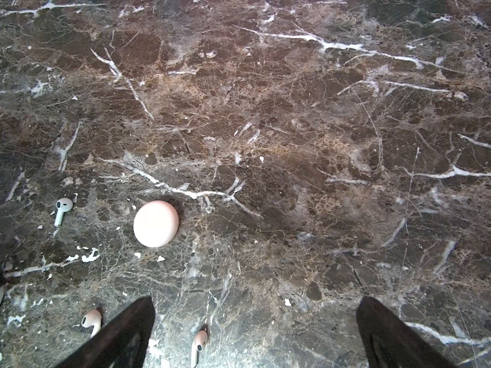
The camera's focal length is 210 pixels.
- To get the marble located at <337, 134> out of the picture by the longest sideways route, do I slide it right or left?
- Left.
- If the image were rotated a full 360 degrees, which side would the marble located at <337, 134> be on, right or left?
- Right.
